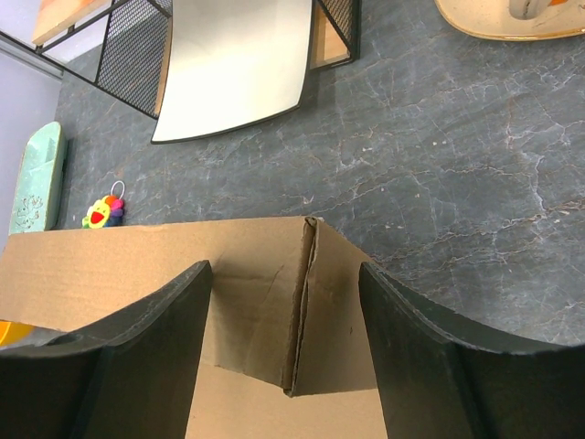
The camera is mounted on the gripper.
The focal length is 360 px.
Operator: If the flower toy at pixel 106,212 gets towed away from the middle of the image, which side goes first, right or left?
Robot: left
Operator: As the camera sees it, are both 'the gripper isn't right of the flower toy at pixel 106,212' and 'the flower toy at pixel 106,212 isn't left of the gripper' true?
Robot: no
